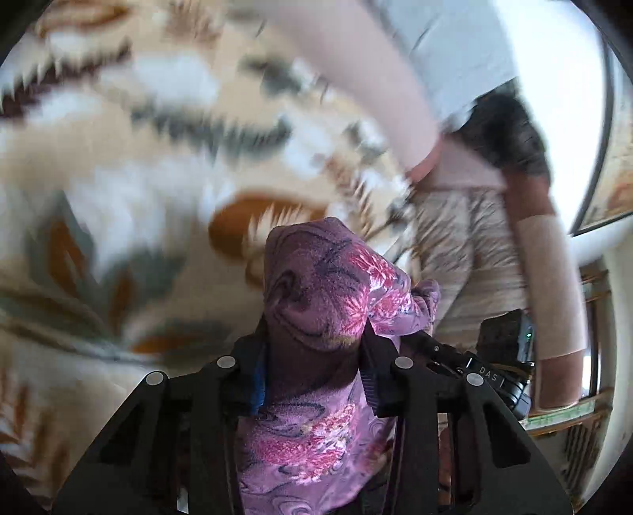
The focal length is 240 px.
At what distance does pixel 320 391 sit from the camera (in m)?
0.09

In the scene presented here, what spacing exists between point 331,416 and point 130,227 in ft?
0.59

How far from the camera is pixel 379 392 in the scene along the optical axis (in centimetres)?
7.0

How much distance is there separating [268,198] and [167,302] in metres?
0.16

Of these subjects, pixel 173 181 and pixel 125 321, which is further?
pixel 173 181

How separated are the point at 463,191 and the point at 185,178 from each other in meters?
0.75

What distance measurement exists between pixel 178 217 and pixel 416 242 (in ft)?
1.96

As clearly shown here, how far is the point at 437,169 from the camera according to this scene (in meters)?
0.68

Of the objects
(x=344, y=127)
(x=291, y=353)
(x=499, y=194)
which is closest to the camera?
(x=291, y=353)

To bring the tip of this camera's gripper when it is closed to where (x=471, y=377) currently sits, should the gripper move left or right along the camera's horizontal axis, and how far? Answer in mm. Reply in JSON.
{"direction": "right", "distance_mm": 55}

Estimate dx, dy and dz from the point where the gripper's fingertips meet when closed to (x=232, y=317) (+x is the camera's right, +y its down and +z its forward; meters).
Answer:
(-0.070, 0.015, 0.069)

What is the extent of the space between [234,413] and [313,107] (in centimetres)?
45.5

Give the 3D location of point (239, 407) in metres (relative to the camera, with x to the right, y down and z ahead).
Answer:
(-0.023, 0.047, 0.065)

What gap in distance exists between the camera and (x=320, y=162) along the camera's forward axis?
36.2cm

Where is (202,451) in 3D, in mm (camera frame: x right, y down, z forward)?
(-27, 47, 41)

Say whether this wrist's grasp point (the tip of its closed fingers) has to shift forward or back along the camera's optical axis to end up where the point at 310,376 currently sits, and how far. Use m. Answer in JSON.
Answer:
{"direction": "back", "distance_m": 0.039}

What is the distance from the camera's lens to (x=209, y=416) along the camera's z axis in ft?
0.17

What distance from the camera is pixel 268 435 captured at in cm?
8.6

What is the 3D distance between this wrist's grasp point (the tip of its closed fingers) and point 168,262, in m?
0.12

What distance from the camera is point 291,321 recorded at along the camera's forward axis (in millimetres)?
93

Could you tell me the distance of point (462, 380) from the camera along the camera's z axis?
0.07 meters

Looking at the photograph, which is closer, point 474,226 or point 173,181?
point 173,181

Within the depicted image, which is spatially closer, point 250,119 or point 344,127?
point 250,119

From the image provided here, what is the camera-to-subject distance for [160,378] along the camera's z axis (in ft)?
0.21

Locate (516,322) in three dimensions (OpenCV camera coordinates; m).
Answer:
(0.214, 0.066, 0.184)

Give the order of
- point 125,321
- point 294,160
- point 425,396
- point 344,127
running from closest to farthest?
point 425,396
point 125,321
point 294,160
point 344,127

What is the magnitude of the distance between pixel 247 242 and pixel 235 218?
26 millimetres
